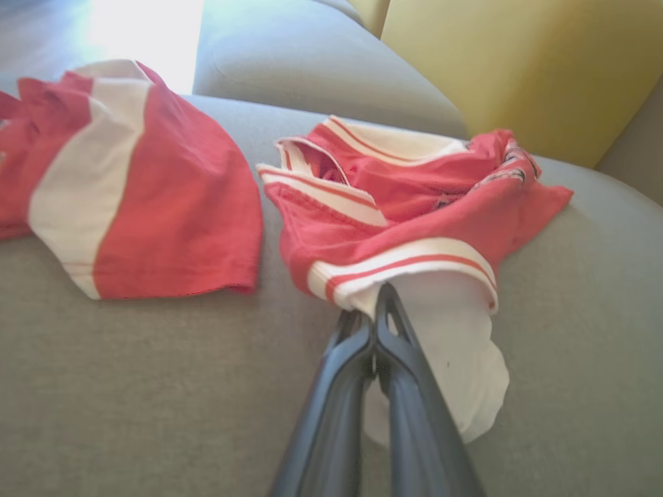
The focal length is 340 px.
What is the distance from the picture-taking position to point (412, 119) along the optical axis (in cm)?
69.8

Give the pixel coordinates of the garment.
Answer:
[406, 228]

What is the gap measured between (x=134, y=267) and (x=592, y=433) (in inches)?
11.21

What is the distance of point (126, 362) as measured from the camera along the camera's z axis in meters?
0.16

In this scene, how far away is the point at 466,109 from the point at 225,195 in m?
0.77

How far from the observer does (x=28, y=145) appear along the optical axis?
20.5cm

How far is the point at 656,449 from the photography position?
0.631 ft

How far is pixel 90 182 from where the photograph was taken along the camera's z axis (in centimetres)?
19.8

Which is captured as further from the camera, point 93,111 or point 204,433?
point 93,111

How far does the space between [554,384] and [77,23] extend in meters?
2.22

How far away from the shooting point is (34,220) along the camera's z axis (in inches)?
7.14

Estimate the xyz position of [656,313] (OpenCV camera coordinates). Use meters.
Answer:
(0.301, 0.059, 0.271)

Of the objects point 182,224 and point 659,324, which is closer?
point 182,224

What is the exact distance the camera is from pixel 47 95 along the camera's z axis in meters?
0.21

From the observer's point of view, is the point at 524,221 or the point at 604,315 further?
the point at 524,221

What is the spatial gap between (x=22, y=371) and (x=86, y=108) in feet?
0.48

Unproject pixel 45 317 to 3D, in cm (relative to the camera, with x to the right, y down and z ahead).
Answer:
(-13.5, 3.3, 16.9)

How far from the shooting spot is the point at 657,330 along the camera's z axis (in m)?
0.26
